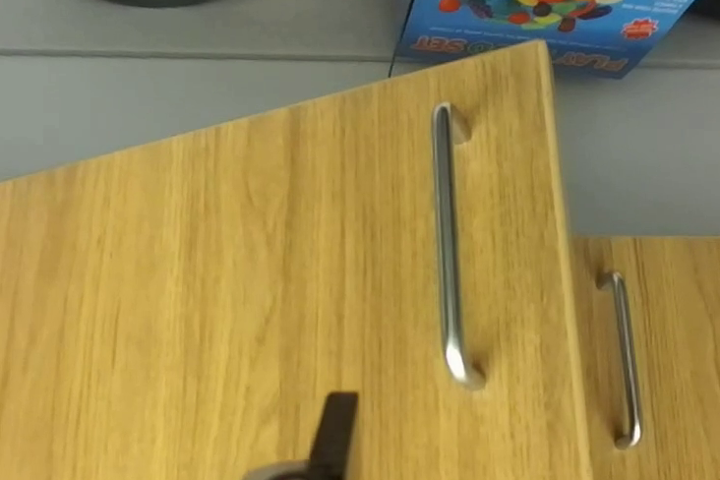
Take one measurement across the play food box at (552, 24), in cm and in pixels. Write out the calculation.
Physical size ≈ 28.2 cm
Edge pixels: (403, 24), (672, 24)
Size in the image = 672 - 403 = 269 px
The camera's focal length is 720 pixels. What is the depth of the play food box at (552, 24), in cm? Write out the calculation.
Depth = focal length · physical size / size in the image = 720 · 28.2 / 269 = 75.5 cm
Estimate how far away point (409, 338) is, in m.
0.28
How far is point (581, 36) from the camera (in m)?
0.78
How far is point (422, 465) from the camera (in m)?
0.27
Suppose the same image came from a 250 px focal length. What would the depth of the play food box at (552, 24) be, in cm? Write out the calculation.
Depth = focal length · physical size / size in the image = 250 · 28.2 / 269 = 26.2 cm
